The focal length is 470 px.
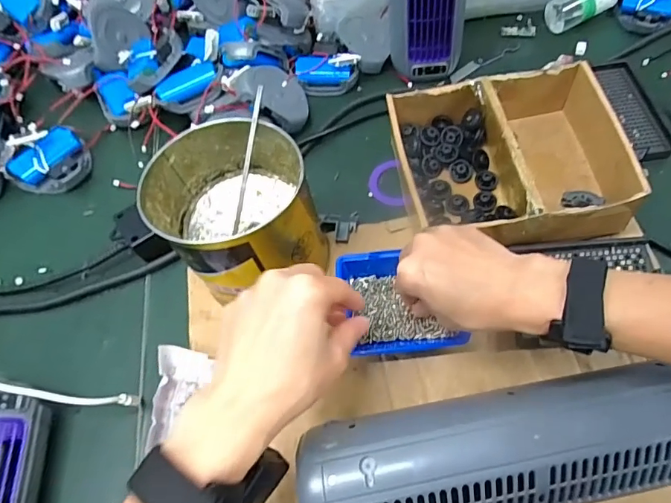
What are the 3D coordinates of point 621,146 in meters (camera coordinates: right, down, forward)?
(0.260, -0.095, 0.390)

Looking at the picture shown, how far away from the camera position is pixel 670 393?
28.0cm

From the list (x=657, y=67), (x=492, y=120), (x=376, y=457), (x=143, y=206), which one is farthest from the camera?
(x=657, y=67)

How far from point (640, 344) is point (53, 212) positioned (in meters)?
0.618

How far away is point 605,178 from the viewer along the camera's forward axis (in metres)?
0.424

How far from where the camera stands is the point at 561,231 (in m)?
0.395

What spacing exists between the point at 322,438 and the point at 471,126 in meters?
0.345

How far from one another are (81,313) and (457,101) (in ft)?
1.374

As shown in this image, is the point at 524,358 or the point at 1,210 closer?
the point at 524,358

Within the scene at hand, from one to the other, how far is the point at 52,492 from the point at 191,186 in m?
0.262

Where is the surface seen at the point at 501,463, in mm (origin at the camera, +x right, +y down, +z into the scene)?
(105, 133, 278)

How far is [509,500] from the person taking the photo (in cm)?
28.9

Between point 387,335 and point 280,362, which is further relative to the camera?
point 387,335

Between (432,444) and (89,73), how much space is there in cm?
55.7

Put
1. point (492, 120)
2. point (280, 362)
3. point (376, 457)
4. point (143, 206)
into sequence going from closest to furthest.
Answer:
point (280, 362) < point (376, 457) < point (143, 206) < point (492, 120)

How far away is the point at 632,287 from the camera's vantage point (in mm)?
250

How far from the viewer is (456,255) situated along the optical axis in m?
0.314

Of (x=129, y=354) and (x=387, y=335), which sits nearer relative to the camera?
(x=387, y=335)

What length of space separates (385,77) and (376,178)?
0.515 ft

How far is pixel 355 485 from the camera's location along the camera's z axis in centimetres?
28.7

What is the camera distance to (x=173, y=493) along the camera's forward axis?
9.28 inches

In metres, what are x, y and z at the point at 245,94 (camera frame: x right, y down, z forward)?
(-0.091, -0.166, 0.514)

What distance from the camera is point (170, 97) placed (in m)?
0.540
